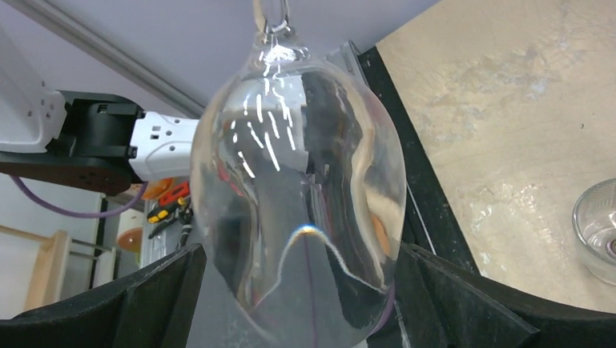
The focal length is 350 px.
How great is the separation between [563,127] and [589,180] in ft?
0.219

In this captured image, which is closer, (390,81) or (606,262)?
(606,262)

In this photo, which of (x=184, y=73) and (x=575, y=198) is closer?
(x=575, y=198)

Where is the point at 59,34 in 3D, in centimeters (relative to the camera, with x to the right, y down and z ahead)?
(-36.1, -20.4, 49.7)

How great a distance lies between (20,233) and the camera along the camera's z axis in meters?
2.124

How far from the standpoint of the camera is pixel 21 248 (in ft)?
6.941

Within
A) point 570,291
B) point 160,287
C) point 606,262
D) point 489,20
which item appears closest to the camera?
point 160,287

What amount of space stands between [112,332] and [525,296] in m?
0.093

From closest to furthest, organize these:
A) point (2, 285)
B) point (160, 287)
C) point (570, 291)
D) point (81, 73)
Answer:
point (160, 287)
point (570, 291)
point (81, 73)
point (2, 285)

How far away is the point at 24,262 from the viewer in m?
2.091

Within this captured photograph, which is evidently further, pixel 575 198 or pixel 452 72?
pixel 452 72

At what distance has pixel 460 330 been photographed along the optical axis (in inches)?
3.43

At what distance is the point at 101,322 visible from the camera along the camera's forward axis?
0.069m

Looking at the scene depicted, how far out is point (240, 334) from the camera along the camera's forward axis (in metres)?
0.524

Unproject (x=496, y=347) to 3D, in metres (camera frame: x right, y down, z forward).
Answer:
(0.039, 0.036, 0.071)

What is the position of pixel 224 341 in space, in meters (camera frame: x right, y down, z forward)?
(-0.131, 0.262, 0.538)

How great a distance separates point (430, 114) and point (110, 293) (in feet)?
1.563

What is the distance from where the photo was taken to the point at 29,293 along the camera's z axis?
2.033 metres

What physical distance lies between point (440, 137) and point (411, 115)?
61 millimetres

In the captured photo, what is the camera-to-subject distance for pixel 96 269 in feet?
7.825

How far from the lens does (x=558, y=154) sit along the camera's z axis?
1.242 ft

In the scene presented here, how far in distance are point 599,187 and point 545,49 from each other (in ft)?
0.778

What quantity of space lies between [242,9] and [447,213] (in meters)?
0.426
